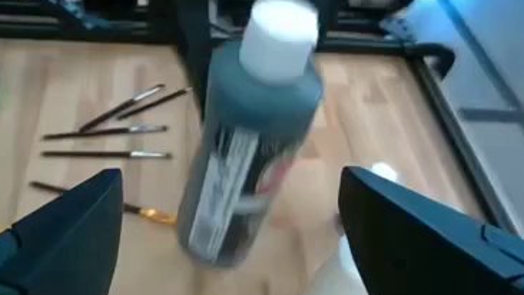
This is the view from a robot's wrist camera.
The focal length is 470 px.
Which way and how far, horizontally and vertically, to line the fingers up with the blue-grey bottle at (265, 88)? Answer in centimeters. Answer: 1.5 cm to the right; 0.2 cm up.
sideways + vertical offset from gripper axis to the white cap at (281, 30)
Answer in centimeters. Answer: 1.9 cm to the right; 2.4 cm up.
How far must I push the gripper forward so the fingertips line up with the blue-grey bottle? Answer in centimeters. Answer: 7.5 cm.
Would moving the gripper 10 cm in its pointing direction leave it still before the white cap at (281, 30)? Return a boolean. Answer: False
